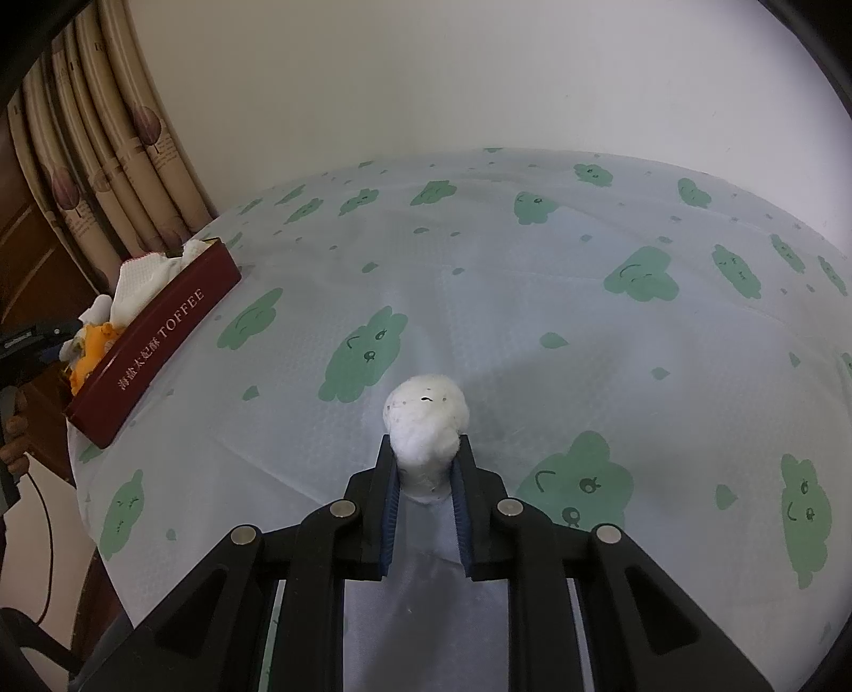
**Once the photo is flipped left to right, which side of the frame holds the dark red box at (214,263), left or right?
A. left
B. right**
B

**If this photo were rotated a quarter turn anticlockwise, which part would the dark red box at (214,263) end up in, top or bottom?
A. top
B. bottom**
B

